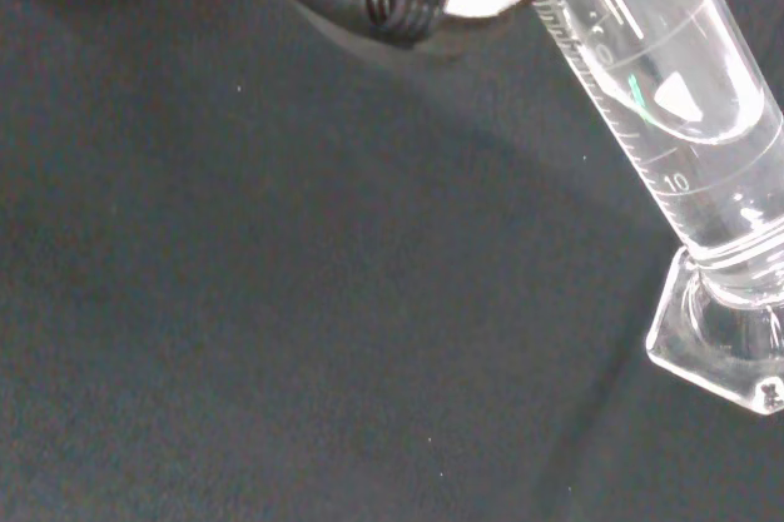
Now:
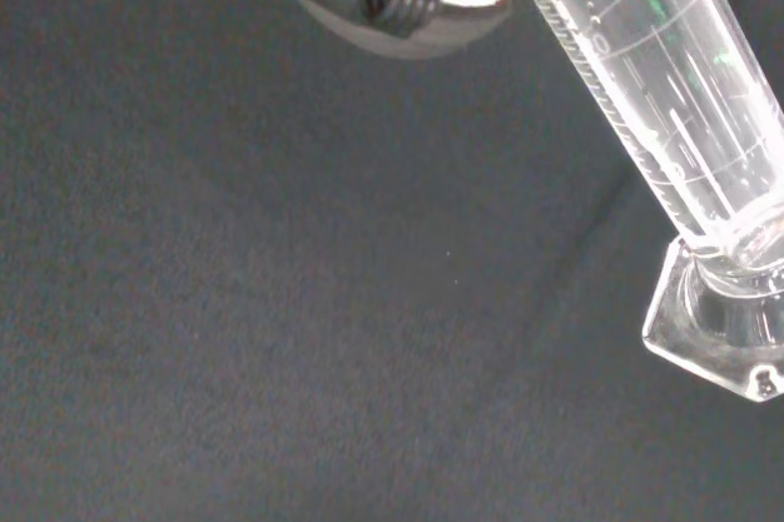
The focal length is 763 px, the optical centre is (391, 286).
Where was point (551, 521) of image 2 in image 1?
out of view
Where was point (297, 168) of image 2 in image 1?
[251, 341]
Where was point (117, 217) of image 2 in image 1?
[43, 398]
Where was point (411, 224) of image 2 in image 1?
[383, 405]
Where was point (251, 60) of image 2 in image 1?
[204, 228]
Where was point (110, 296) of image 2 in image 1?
[26, 494]
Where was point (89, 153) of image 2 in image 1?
[20, 326]
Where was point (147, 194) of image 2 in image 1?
[80, 372]
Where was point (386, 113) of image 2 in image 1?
[350, 281]
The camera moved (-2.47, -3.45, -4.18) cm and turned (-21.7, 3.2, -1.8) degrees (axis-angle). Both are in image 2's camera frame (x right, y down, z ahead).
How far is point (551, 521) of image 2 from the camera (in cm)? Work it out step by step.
Match in image 1: out of view, so can't triangulate
Estimated depth ≈ 36.6 cm
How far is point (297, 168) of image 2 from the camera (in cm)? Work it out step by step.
Match in image 1: (251, 341)
Lens distortion: small
Corrected for the turn = (251, 341) rotated by (21.7, -3.2, 1.8) degrees = (201, 38)
Disparity in y = 38 - 168 = -130 px
Pixels from centre = 38 - 286 = -248 px
Depth = (focal length * move down - pixels from centre * move ahead) / disparity = (763 * (-3.45) - (-248) * (-4.18)) / (-130) = (-2632.35 - 1036.64) / (-130) = -3668.99 / (-130) = 28.2 cm
